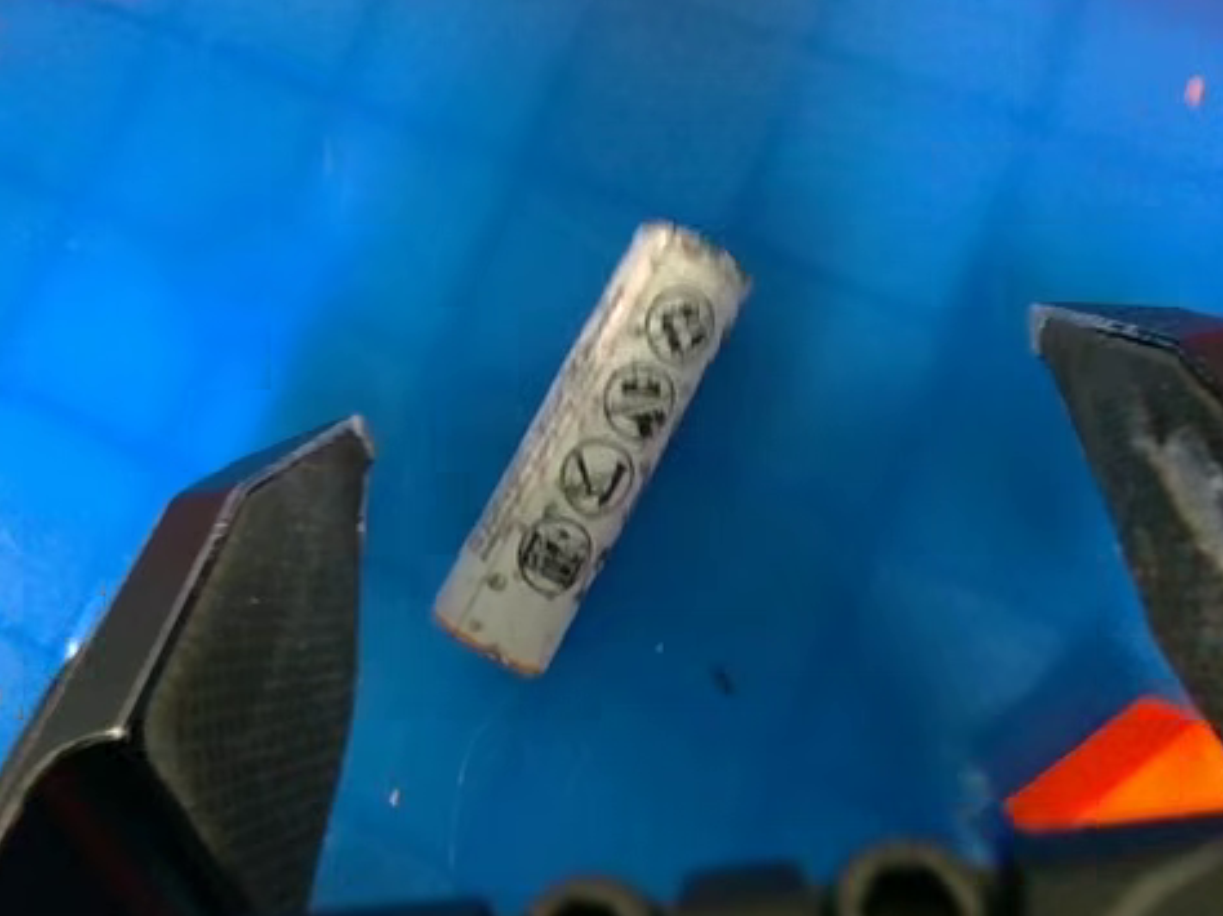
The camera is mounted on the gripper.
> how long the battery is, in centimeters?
5.3 cm
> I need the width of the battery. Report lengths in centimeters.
1.4 cm
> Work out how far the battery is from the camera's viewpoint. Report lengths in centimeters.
11.5 cm
